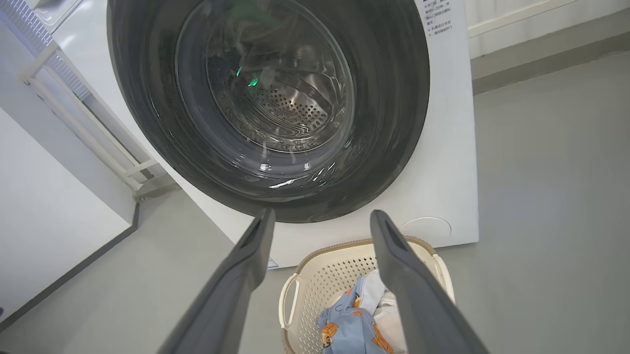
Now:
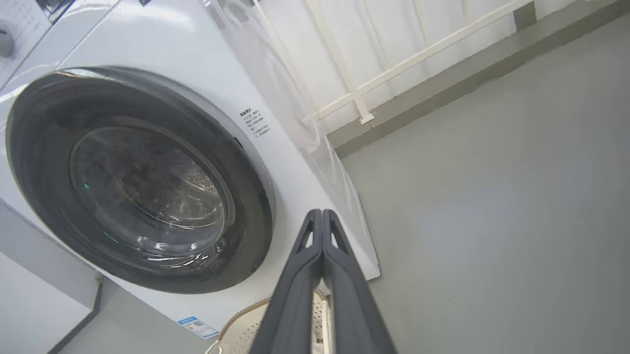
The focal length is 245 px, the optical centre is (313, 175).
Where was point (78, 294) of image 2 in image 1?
[119, 209]
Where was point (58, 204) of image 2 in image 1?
[151, 90]
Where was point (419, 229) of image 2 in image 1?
[526, 200]
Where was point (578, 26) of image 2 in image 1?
out of view
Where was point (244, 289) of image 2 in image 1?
[326, 227]
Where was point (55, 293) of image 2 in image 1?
[96, 203]
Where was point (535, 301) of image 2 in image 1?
out of view
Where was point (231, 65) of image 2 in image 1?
out of view
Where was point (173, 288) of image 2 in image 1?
[255, 211]
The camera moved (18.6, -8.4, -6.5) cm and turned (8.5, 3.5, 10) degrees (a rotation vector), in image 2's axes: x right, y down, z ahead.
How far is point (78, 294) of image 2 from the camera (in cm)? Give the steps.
In image 1: (119, 209)
Lens distortion: too large to triangulate
Depth ~ 127.8 cm
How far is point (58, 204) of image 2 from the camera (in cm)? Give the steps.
In image 1: (151, 90)
Lens distortion: too large to triangulate
Depth ~ 44.4 cm
